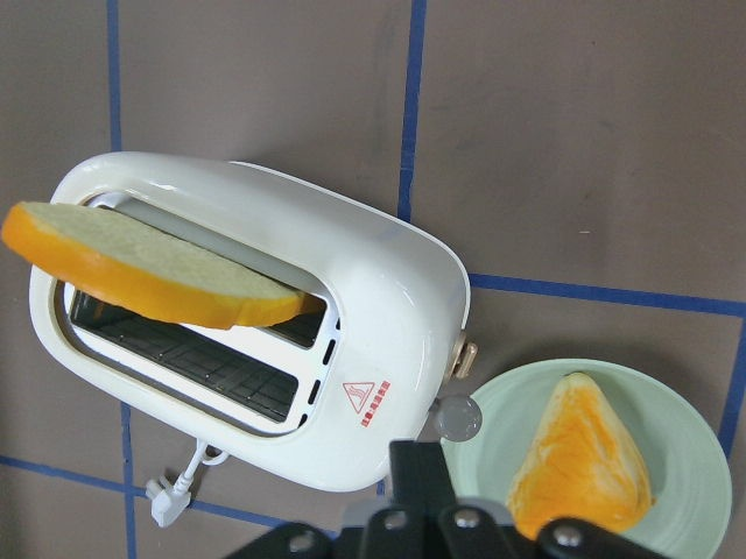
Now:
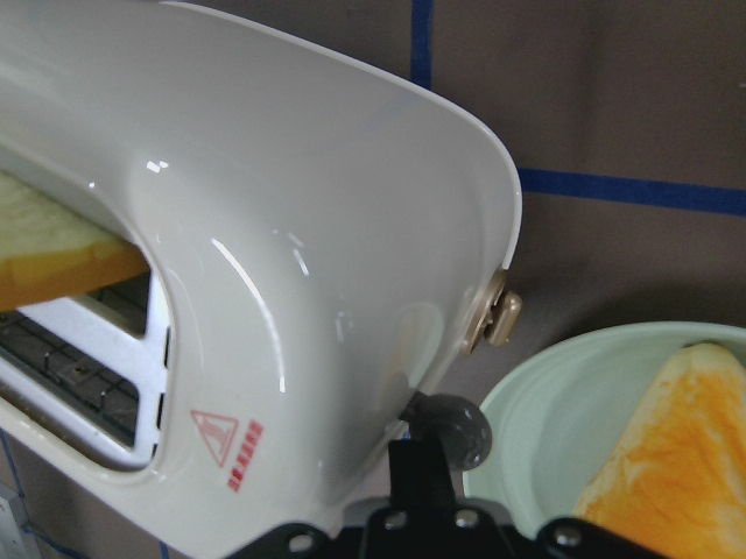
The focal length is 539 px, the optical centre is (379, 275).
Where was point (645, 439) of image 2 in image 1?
[549, 431]
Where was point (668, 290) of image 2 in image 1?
[553, 343]
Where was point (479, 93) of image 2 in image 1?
[441, 228]
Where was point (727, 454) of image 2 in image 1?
[594, 433]
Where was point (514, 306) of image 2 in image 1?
[473, 351]
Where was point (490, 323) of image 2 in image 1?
[458, 363]
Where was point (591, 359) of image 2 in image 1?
[512, 389]
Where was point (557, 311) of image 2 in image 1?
[490, 360]
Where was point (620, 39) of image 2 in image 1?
[519, 204]
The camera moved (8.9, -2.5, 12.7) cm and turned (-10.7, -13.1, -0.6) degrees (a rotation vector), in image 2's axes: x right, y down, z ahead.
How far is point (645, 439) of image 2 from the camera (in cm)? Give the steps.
Same point in image 1: (549, 431)
Lens distortion: small
With the camera's turn undone = (549, 431) rotated by (10.7, 13.1, 0.6) degrees = (687, 339)
Parallax in y = 339 − 439 = -100 px
Pixels from centre = 339 − 275 = 64 px
Depth = (focal length × move down − pixels from centre × move ahead) / parallax = (539 × (-2.5) − 64 × 12.7) / (-100) = (-1347.5 − 812.8) / (-100) = -2160.3 / (-100) = 21.6 cm
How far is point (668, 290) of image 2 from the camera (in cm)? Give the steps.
Same point in image 1: (553, 343)
Lens distortion: small
With the camera's turn undone = (553, 343) rotated by (10.7, 13.1, 0.6) degrees = (701, 246)
Parallax in y = 246 − 290 = -44 px
Pixels from centre = 246 − 275 = -29 px
Depth = (focal length × move down − pixels from centre × move ahead) / parallax = (539 × (-2.5) − (-29) × 12.7) / (-44) = (-1347.5 − (-368.3)) / (-44) = -979.2 / (-44) = 22.3 cm
